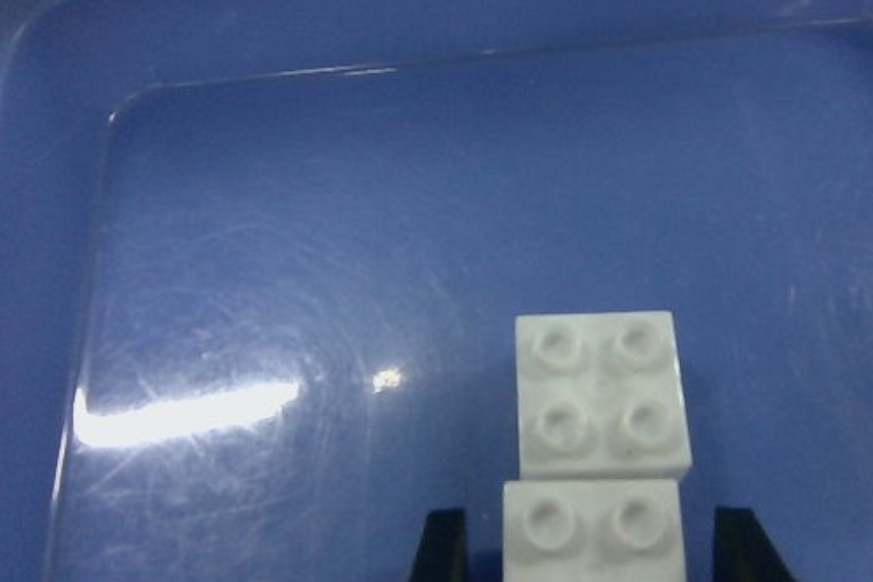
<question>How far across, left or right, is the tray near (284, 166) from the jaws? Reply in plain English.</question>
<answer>Just about 0.074 m to the left.</answer>
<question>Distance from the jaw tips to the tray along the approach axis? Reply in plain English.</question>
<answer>Something like 0.055 m.</answer>
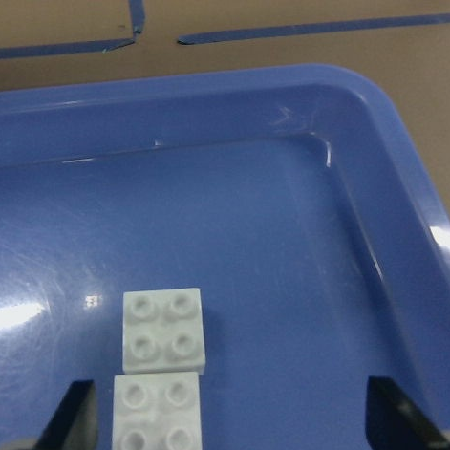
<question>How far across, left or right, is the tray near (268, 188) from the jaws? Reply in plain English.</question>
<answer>Just about 0.027 m to the right.</answer>
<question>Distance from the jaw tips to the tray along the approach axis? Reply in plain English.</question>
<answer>Something like 0.084 m.</answer>
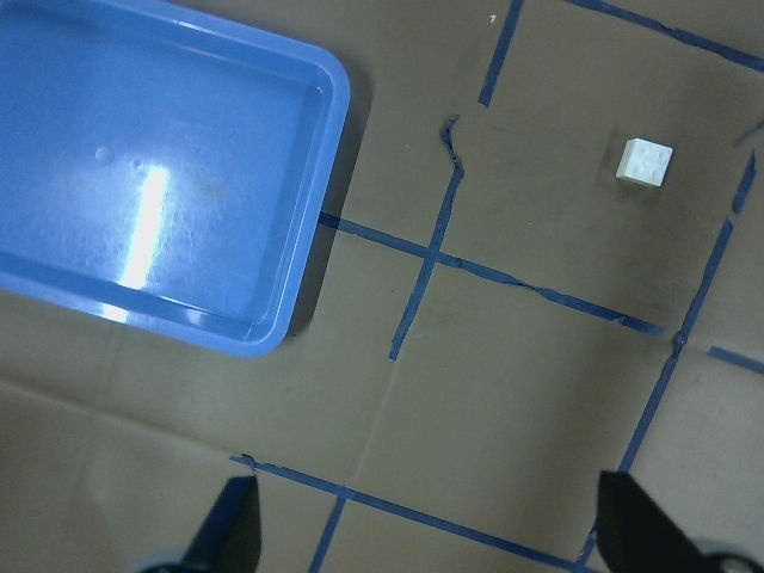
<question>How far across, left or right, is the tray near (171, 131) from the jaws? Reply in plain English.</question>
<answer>Just about 0.198 m to the left.</answer>
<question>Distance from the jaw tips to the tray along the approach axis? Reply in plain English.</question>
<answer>Something like 0.339 m.</answer>
